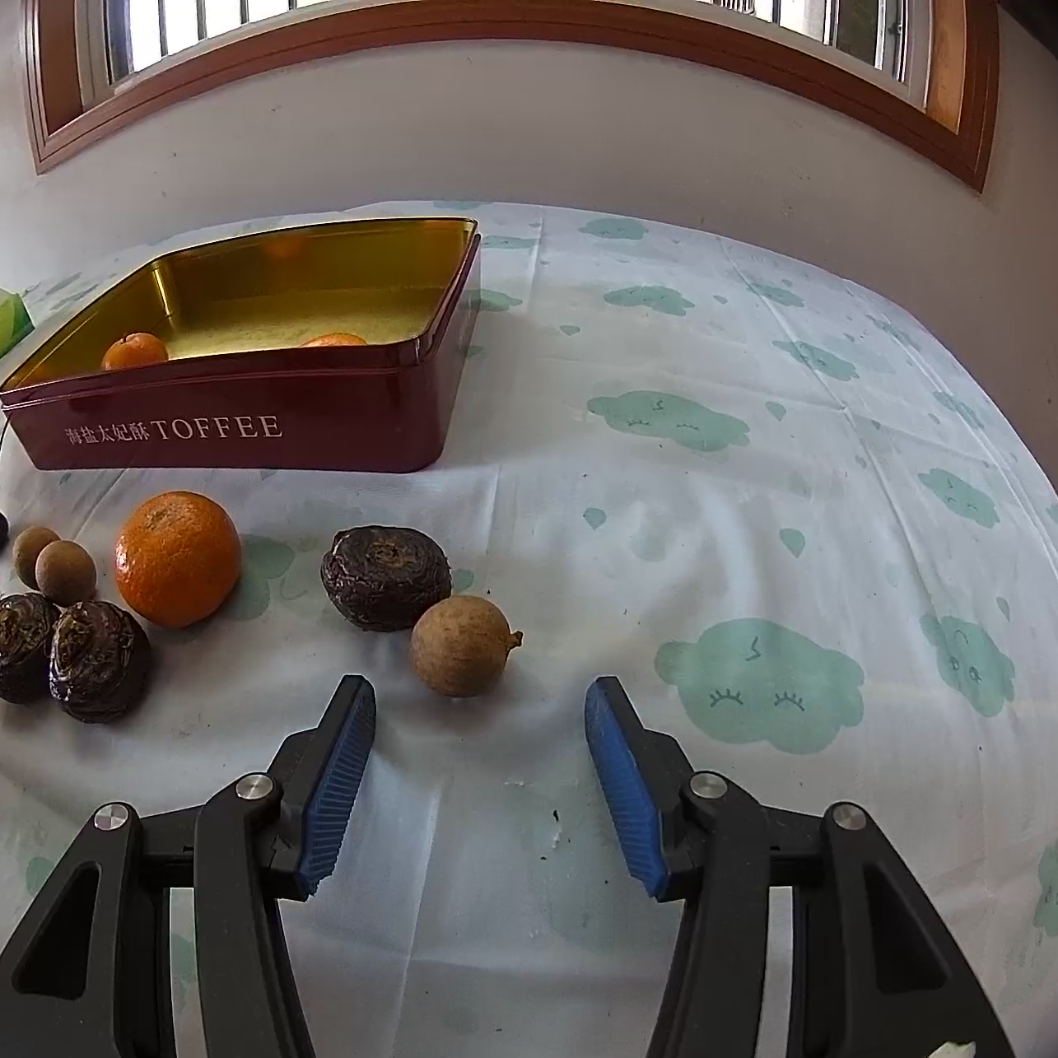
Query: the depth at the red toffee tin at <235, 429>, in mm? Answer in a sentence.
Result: From where the picture was taken, the red toffee tin at <235, 429> is about 170 millimetres away.
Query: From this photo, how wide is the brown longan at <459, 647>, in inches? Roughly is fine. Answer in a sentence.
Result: Measured across, the brown longan at <459, 647> comes to 1 inch.
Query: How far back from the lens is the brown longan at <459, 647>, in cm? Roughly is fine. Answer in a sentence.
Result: From the viewpoint of this photo, the brown longan at <459, 647> is 12 centimetres away.
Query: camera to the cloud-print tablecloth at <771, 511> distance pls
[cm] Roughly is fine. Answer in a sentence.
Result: The cloud-print tablecloth at <771, 511> appears at a camera distance of 17 centimetres.
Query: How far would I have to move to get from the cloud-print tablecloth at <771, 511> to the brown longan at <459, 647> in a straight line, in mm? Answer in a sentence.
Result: In the real scene, the cloud-print tablecloth at <771, 511> and the brown longan at <459, 647> are separated by 135 millimetres, point to point.
